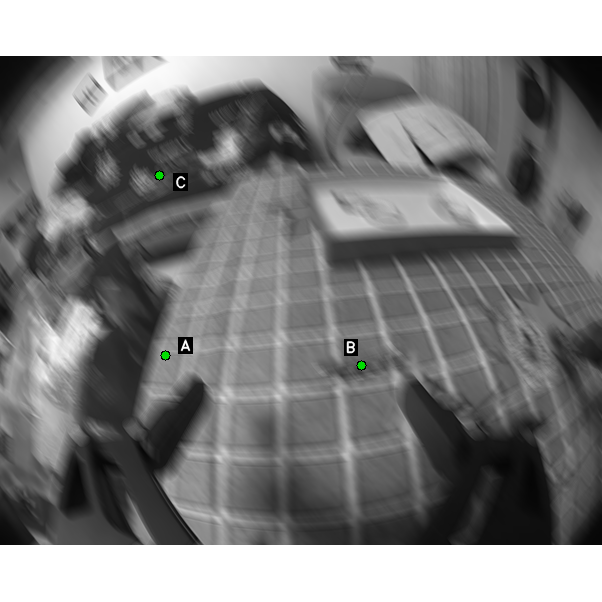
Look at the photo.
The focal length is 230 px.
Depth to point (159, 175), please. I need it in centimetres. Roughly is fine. Roughly 105 centimetres from the viewpoint.
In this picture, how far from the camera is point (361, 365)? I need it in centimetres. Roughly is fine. Maybe 15 centimetres.
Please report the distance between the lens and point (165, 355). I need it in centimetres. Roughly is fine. It's 17 centimetres away.
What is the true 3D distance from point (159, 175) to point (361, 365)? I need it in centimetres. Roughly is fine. Around 158 centimetres.
